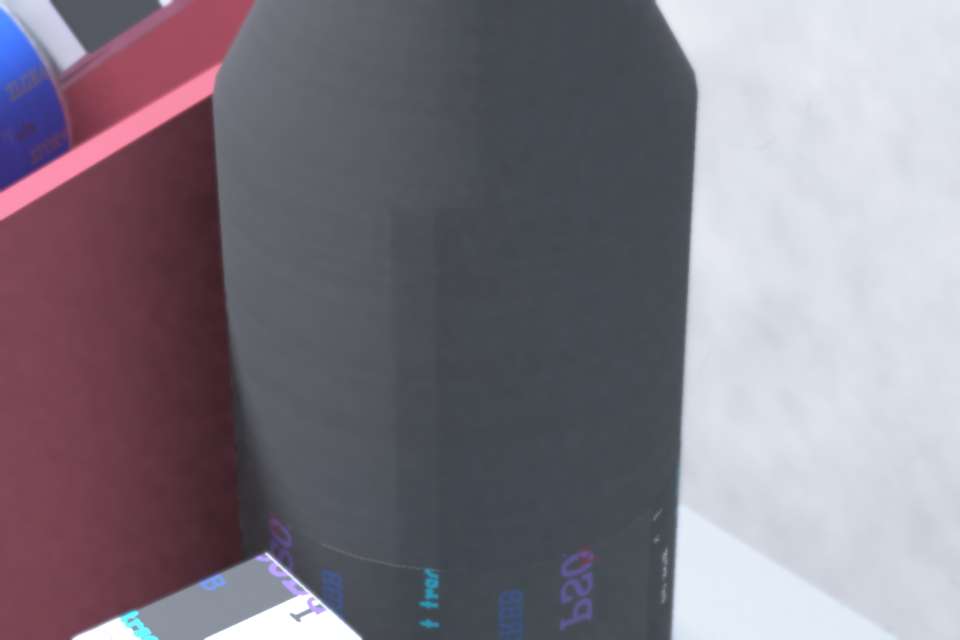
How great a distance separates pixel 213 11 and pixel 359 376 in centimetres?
26.2

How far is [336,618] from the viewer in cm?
41.8

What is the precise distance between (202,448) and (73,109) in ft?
0.801

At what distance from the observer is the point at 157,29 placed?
0.720 metres

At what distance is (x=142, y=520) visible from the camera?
0.528 m

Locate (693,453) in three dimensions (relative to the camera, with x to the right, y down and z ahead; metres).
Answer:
(0.095, 0.059, 1.168)

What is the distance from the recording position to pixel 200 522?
54.5cm

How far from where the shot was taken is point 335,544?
488 mm

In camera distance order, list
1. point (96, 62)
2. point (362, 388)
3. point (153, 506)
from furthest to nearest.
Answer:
point (96, 62) → point (153, 506) → point (362, 388)

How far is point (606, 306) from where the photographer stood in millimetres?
463

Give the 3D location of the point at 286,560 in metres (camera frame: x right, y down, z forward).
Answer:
(-0.037, 0.046, 0.501)

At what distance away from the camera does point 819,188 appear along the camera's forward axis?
104.2 centimetres

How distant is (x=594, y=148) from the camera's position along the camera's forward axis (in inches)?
17.59

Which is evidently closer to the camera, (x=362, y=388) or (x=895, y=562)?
(x=362, y=388)

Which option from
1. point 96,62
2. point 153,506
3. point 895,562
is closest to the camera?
point 153,506

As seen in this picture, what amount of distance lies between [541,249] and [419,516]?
2.35 inches

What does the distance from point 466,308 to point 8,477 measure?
0.318 ft

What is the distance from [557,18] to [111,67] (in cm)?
31.9

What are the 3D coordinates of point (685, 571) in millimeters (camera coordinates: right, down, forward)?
(57, 70, 730)

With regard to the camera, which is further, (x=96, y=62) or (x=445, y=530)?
(x=96, y=62)

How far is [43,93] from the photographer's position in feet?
1.821

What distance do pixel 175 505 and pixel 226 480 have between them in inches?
0.64

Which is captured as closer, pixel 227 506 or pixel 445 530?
pixel 445 530
